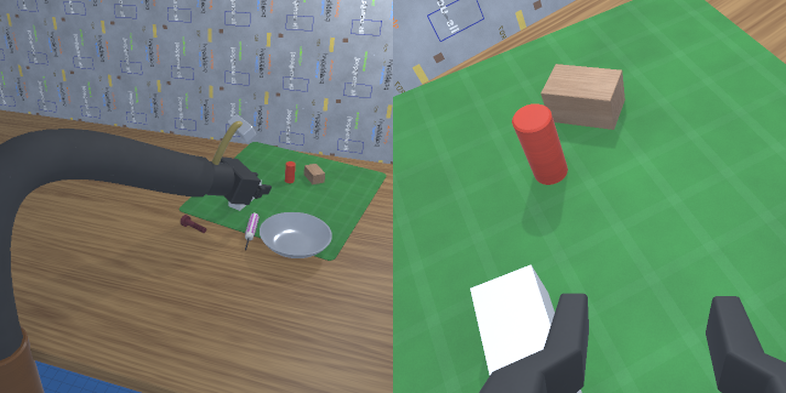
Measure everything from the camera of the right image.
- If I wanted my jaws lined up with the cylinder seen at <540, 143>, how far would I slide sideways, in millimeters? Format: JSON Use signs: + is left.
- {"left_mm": 53}
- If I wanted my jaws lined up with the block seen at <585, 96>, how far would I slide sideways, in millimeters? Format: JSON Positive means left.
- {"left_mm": 33}
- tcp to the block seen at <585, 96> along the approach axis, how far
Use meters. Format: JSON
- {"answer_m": 0.162}
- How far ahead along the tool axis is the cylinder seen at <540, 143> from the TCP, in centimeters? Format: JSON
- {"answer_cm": 11.4}
